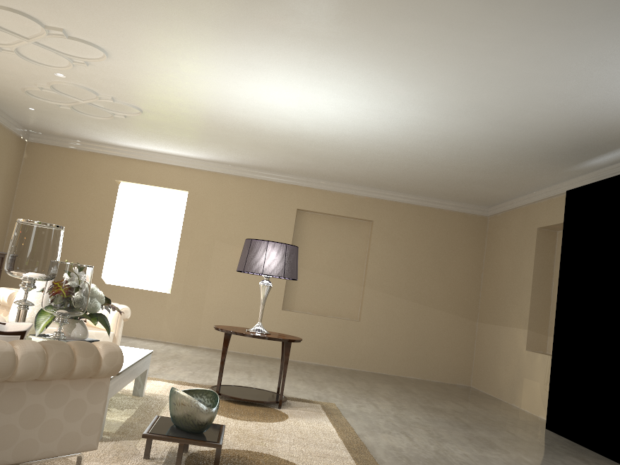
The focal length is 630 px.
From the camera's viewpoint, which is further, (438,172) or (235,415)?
(438,172)

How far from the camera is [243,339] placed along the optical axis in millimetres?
8023

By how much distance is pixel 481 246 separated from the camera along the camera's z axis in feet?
27.7

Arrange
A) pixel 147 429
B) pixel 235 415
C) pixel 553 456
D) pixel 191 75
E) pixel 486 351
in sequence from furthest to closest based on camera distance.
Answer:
pixel 486 351 > pixel 191 75 > pixel 553 456 > pixel 235 415 > pixel 147 429

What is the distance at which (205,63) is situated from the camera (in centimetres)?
446

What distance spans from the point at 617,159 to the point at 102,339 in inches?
176

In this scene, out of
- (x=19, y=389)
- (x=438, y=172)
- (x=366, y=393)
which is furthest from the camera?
(x=438, y=172)

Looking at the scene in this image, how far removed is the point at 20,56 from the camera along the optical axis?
4843mm

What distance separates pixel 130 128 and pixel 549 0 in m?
5.02

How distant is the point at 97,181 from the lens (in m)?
8.02

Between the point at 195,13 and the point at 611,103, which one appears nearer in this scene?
the point at 195,13

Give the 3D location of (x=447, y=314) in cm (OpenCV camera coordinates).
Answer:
(180, 107, 830)

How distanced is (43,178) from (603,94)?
6.62 meters

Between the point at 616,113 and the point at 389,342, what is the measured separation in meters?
4.63

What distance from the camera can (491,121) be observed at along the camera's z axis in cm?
483

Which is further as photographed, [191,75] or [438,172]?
[438,172]

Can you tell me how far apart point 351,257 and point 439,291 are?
1233 millimetres

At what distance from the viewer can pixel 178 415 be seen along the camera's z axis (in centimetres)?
277

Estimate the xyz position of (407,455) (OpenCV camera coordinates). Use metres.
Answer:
(0.57, 1.31, 3.75)

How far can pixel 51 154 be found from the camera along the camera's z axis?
26.2ft

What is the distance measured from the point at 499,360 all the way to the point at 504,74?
4.47 metres

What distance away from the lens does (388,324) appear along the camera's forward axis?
324 inches

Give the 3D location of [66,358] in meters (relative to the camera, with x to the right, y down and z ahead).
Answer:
(-0.82, 0.42, 2.10)
